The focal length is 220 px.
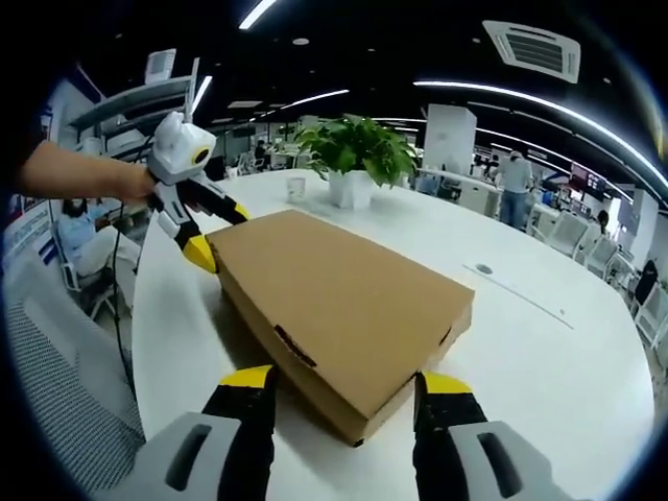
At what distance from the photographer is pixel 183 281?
0.31 m

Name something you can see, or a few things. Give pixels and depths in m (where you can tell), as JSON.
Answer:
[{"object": "white pot", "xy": [350, 187], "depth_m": 0.643}, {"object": "small cup", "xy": [295, 187], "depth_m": 0.708}, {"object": "round cable port", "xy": [482, 269]}]

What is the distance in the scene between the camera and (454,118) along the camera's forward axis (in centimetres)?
380.2

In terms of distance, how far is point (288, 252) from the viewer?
0.21 m

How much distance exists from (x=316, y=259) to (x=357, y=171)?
0.50 meters

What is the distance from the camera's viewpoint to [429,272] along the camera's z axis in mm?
185

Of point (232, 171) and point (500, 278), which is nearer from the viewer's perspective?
point (500, 278)

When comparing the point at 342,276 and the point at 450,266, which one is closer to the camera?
the point at 342,276

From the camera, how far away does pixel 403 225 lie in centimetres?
58.2

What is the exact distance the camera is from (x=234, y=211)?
0.29 metres

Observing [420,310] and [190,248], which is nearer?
[420,310]

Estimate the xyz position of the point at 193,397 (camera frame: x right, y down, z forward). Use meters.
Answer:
(-0.148, 0.128, 0.153)

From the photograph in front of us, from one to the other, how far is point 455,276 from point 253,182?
3.853ft

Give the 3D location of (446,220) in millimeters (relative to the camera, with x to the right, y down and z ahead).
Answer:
(346, -160, 673)

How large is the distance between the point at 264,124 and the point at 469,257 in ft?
23.03

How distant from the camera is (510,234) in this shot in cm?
65.9

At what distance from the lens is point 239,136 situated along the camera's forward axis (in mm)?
5181

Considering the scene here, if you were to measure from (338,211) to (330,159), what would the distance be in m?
0.16
